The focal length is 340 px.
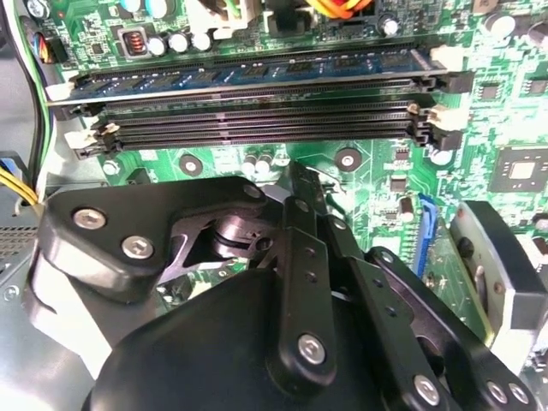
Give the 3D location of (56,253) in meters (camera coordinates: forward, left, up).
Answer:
(0.069, 0.044, -0.010)

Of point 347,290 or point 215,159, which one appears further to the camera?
point 215,159

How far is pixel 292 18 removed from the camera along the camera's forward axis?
96mm

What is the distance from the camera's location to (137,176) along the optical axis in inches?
6.69

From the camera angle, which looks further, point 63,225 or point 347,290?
point 347,290

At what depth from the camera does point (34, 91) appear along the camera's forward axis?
15.3 cm

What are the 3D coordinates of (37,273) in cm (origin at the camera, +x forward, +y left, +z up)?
(7.3, 5.1, -1.5)

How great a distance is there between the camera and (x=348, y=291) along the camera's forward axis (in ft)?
0.32

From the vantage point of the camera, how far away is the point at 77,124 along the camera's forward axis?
17.2 centimetres

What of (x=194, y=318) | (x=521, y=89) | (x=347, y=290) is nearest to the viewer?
(x=194, y=318)

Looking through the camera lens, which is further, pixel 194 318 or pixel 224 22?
pixel 224 22

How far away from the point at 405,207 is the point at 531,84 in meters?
0.07

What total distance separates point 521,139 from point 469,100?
0.03 metres

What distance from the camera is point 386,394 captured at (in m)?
0.07

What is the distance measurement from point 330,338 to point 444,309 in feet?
0.17

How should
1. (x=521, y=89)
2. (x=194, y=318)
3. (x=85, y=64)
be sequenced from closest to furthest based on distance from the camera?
(x=194, y=318) < (x=521, y=89) < (x=85, y=64)

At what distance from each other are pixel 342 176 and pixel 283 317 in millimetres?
102

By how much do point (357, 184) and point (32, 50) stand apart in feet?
0.51

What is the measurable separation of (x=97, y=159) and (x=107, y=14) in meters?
0.08

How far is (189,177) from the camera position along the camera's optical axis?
0.17 metres

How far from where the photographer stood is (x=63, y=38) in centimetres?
14.1

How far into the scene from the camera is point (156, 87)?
0.12 metres

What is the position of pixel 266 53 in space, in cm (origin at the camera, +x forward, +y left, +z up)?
(13.2, 0.3, 5.9)
